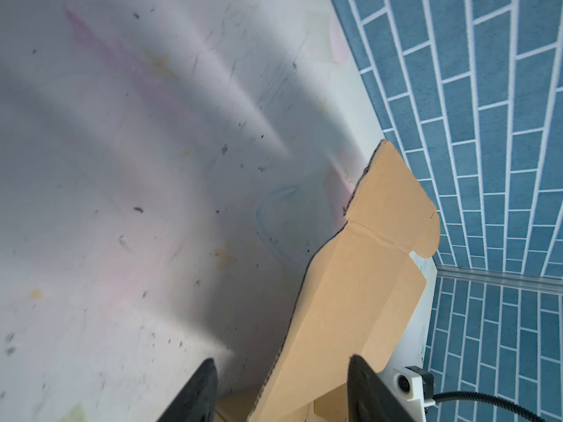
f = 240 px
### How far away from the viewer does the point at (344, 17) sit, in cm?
37.2

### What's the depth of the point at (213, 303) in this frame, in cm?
19.2

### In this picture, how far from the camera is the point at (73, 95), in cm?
13.6

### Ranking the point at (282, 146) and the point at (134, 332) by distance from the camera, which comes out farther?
point at (282, 146)

